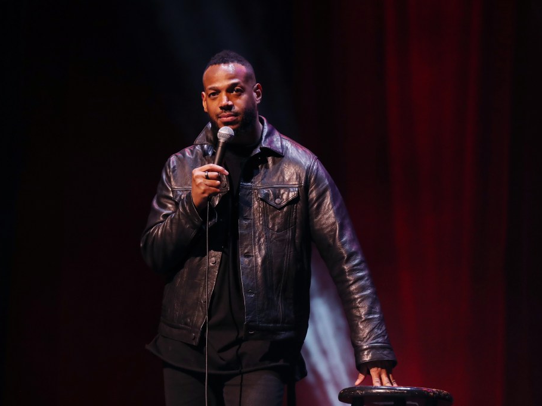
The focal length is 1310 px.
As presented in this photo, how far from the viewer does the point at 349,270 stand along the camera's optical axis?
4487 mm

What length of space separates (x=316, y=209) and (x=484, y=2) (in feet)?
7.37

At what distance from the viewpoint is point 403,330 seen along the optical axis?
259 inches

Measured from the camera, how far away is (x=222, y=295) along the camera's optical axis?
4.39 metres

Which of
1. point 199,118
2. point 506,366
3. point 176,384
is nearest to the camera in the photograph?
point 176,384

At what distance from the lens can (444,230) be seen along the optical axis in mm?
6504

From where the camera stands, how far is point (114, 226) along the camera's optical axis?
7067 mm

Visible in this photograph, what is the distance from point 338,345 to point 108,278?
4.18 feet

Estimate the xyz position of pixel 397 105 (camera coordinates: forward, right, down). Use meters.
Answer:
(6.77, 0.65, -0.50)

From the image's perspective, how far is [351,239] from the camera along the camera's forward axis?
4.60 m

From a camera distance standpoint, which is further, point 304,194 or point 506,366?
point 506,366

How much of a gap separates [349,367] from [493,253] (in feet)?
3.37

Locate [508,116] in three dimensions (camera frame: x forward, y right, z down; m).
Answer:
(6.34, 1.15, -0.42)

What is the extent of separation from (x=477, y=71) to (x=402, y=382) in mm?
1596

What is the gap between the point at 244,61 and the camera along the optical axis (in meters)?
4.96

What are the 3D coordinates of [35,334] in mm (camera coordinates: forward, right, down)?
(6818, -1228, 689)

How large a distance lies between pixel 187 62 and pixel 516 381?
2.58 meters

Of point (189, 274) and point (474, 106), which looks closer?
point (189, 274)

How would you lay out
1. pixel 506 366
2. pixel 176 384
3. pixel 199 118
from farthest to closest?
1. pixel 199 118
2. pixel 506 366
3. pixel 176 384

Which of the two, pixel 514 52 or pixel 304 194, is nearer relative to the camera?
pixel 304 194

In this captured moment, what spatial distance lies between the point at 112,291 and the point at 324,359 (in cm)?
118

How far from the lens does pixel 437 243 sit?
652cm

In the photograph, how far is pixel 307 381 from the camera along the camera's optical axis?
6.85 meters
